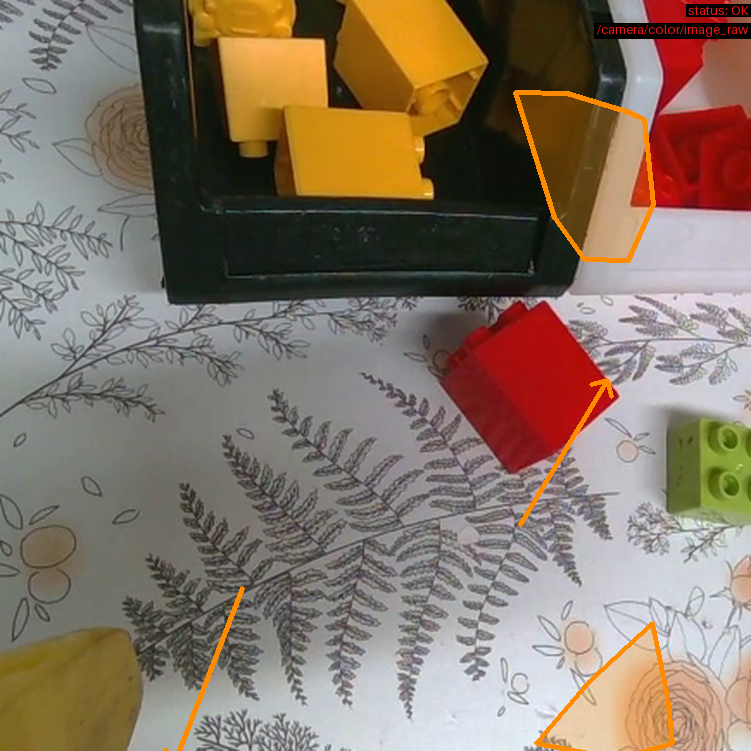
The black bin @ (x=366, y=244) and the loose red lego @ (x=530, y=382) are 6 cm apart.
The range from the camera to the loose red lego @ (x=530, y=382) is 20 cm.
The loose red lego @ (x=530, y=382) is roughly 4 cm across.
